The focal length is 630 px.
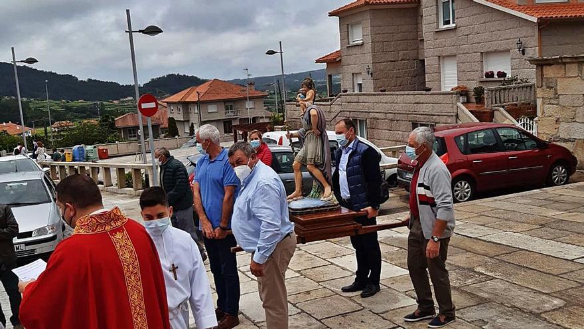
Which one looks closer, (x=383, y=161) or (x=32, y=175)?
(x=32, y=175)

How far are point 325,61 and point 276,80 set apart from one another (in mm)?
29112

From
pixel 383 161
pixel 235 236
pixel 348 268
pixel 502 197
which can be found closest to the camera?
pixel 235 236

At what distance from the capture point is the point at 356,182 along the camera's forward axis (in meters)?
7.02

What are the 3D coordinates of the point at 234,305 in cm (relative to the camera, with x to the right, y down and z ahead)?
(-60, 147, 655)

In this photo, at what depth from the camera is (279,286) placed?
5629 millimetres

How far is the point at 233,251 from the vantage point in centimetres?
636

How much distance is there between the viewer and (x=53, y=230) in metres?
10.7

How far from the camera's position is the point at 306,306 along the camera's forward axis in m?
7.02

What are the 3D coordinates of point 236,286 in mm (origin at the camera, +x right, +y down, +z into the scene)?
(-578, 1274, 6559)

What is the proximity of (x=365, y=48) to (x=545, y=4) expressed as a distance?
952 cm

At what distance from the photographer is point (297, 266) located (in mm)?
8680

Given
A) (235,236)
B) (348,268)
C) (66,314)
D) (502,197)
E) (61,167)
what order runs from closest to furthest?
(66,314) → (235,236) → (348,268) → (502,197) → (61,167)

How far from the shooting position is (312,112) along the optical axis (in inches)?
295

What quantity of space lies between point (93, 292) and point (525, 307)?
473 cm

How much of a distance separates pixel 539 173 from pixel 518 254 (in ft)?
19.8

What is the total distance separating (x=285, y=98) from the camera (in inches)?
1340

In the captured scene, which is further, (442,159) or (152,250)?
(442,159)

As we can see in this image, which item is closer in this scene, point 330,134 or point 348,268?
point 348,268

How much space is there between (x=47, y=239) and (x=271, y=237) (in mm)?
6433

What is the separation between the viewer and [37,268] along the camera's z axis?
400cm

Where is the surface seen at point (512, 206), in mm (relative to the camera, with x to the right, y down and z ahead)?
(4095, 776, 11664)

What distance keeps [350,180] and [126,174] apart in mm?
17021
